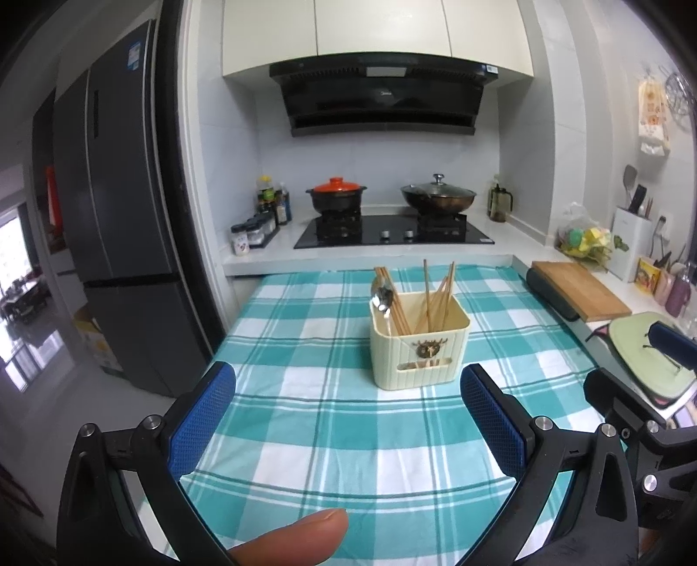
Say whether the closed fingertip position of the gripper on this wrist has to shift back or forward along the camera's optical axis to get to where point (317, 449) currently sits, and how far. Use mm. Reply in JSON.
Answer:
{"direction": "forward", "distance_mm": 221}

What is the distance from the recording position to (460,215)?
1.005 metres

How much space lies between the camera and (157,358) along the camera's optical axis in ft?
3.560

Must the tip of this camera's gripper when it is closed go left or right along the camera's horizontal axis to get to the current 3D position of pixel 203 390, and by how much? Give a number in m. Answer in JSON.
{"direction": "left", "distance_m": 0.053}

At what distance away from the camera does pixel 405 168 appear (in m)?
1.234

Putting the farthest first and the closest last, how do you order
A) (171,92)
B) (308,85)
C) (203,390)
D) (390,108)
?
(390,108) > (308,85) > (171,92) > (203,390)

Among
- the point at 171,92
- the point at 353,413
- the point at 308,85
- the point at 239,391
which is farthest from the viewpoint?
the point at 308,85

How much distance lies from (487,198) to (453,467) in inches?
53.59

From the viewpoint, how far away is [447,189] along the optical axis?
0.957 meters

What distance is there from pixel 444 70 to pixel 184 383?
1.836 m

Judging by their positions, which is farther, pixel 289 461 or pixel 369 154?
pixel 369 154

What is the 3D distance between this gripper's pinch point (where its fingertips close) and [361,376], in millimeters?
379

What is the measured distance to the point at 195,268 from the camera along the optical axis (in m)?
0.821

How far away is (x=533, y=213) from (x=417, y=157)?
2.054ft

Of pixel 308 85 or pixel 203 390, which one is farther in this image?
pixel 308 85

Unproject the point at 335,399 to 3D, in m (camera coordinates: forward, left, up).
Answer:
(0.439, 0.019, -0.192)

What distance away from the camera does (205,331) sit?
0.952 m

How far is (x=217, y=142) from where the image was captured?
2.595 ft

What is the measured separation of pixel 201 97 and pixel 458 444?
1124mm

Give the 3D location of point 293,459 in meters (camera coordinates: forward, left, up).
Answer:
(0.337, 0.078, -0.254)

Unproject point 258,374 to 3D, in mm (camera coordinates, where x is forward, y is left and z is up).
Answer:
(496, 174, -170)

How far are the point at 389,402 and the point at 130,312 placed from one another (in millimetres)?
1211

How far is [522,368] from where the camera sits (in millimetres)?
444

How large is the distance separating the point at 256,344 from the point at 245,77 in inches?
41.43

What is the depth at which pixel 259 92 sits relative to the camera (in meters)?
1.054

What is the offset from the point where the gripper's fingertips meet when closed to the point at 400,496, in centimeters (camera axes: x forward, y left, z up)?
(14.3, -7.2, -24.2)

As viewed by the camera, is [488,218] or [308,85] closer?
[308,85]
